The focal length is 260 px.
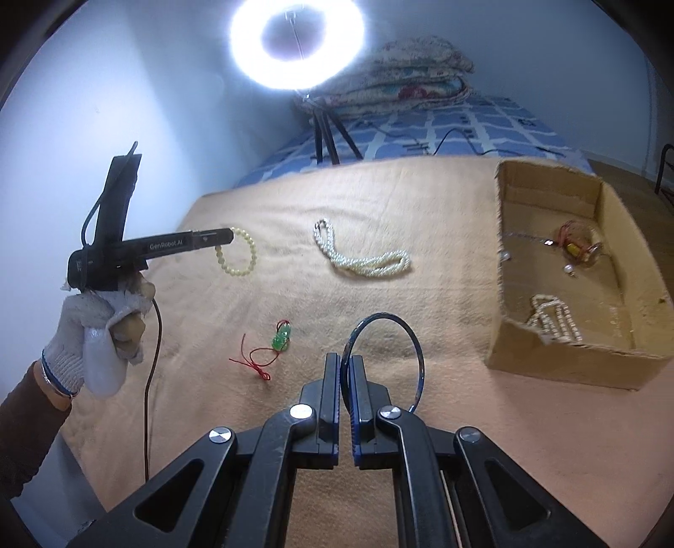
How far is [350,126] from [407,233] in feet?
2.40

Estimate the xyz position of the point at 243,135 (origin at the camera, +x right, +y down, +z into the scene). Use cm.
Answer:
(-33.3, -55.1, 74.0)

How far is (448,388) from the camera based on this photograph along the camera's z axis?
0.565 ft

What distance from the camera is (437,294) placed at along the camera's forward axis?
0.23 meters

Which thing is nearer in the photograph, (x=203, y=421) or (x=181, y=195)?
(x=203, y=421)

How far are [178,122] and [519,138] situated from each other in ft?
3.04

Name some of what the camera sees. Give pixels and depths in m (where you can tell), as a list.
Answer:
- bracelet (240,257)
- cardboard box (548,358): 0.123 m
- ring light (295,42)
- twisted white pearl necklace (358,257)
- thin blue bangle (400,333)

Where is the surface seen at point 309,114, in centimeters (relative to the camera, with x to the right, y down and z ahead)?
(-12.8, -78.8, 93.7)

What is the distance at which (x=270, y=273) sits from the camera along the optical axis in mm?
329

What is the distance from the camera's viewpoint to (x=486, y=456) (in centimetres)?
5.3

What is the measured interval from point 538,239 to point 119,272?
418mm

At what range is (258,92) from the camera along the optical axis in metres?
0.74

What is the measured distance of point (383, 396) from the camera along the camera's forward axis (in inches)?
3.61

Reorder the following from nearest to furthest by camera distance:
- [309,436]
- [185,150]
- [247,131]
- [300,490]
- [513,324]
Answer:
[309,436] → [513,324] → [300,490] → [185,150] → [247,131]

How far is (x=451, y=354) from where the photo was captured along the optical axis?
0.619 ft

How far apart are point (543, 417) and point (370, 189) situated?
0.39 m

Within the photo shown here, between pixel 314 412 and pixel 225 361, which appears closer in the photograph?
pixel 314 412

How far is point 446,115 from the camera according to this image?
0.68 meters
